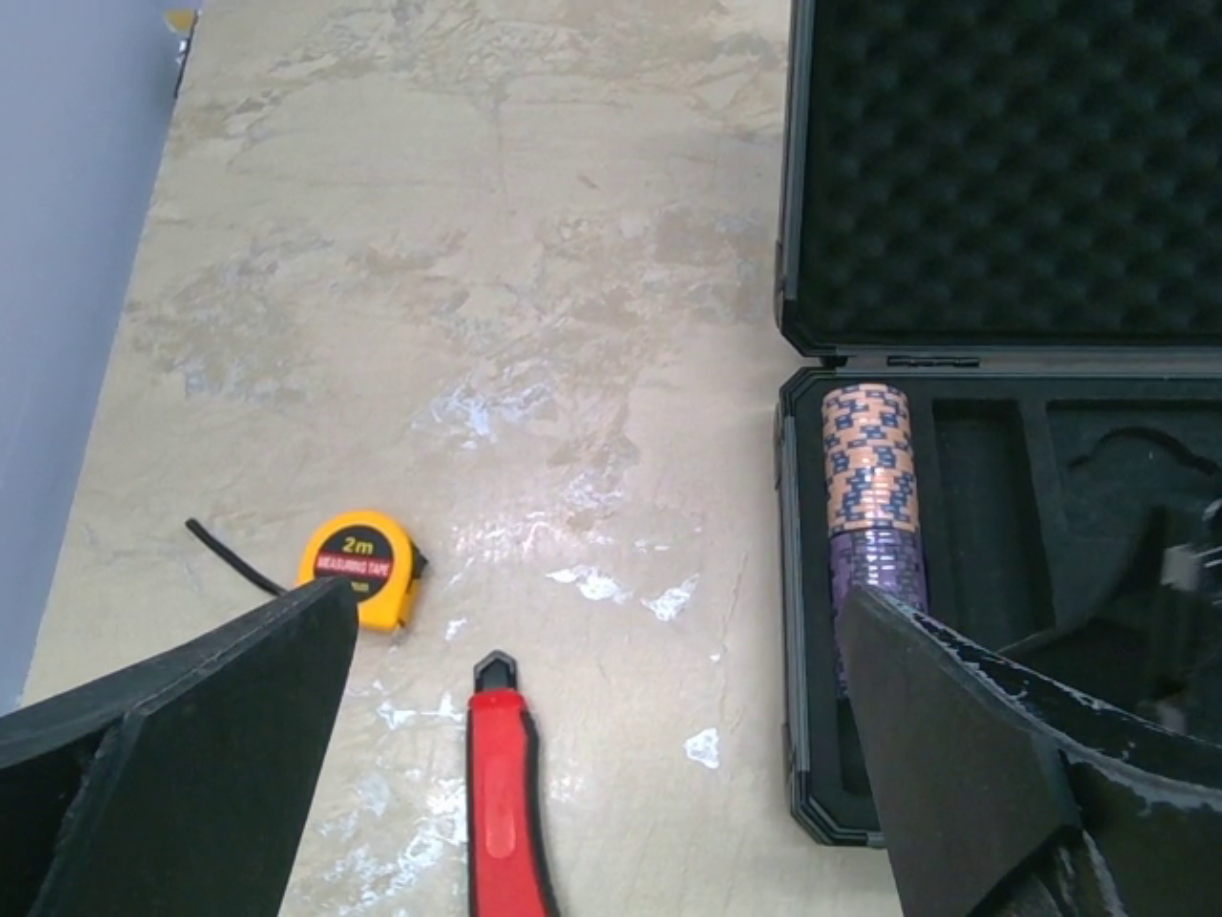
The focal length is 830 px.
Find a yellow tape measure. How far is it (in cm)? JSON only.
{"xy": [359, 549], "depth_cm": 40.6}
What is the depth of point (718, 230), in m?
0.493
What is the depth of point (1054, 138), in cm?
37.0
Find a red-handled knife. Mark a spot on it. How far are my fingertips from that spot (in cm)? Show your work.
Where the fingertips would meet: pixel (595, 598), depth: about 14.8 cm
Red-handled knife: pixel (499, 816), depth: about 35.7 cm
Forward = object depth - fingertip depth = 35.7 - 14.8 = 20.9 cm
Right of the fingertips: about -5.2 cm
Down from the fingertips: about 13.0 cm
Straight-line distance = sqrt(forward^2 + right^2 + down^2) = sqrt(20.9^2 + (-5.2)^2 + 13.0^2) = 25.2 cm
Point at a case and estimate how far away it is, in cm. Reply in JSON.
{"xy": [1068, 157], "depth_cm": 37.3}
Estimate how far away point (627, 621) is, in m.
0.406
